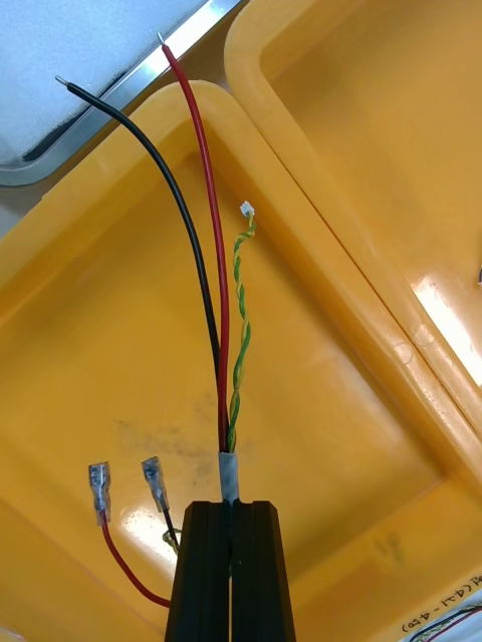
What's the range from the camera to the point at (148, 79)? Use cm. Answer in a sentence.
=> The point at (148, 79) sits 20.7 centimeters from the camera.
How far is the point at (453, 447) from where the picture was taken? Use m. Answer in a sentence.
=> From the lens, the point at (453, 447) is about 0.224 meters away.
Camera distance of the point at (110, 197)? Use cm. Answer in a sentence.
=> The range from the camera to the point at (110, 197) is 19.1 centimeters.
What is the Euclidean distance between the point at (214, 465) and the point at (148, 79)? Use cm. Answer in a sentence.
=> Going straight from the point at (214, 465) to the point at (148, 79) covers 24.8 centimeters.
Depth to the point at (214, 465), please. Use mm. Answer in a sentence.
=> The range from the camera to the point at (214, 465) is 287 millimeters.
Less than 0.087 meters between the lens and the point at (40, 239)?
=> No.
